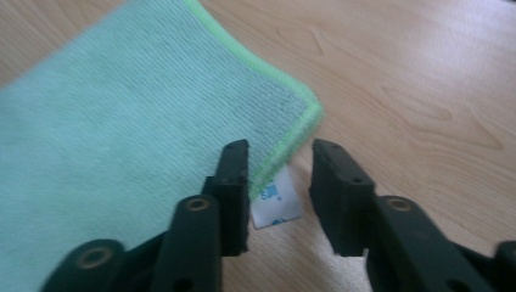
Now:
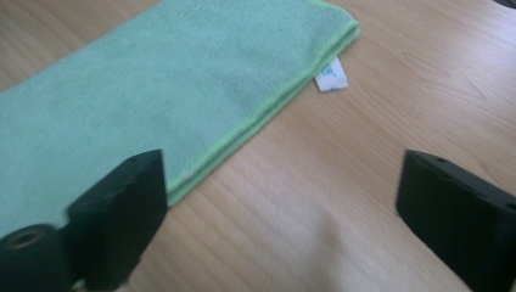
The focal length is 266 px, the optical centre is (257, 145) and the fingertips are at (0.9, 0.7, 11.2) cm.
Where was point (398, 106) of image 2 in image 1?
[384, 177]
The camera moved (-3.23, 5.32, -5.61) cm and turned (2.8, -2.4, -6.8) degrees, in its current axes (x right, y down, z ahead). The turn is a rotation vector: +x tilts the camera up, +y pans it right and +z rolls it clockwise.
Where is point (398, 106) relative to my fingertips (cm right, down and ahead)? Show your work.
Match in image 1: (384, 177)
Lens distortion: small
With the camera's turn undone = (384, 177) rotated by (-2.8, 2.4, 6.8) degrees = (393, 207)
Shift in y = 207 - 106 = 101 px
Pixels from centre = 207 - 145 = 62 px
Depth = (focal length × move down - pixels from centre × move ahead) / shift = (266 × 5.32 - 62 × (-5.61)) / 101 = (1415.12 - (-347.82)) / 101 = 1762.94 / 101 = 17.5 cm
Right of the camera = (x - centre x) × depth / focal length = (398 - 257) × 17.5 / 266 = 9.3 cm
Down from the camera = (y - centre y) × depth / focal length = (106 - 145) × 17.5 / 266 = -2.6 cm
From the fingertips = (right, down, depth) - fingertips = (9.3, -2.6, 17.5) - (0.9, 0.7, 11.2) = (8.4, -3.3, 6.3) cm
Is that point where the fingertips would close? no
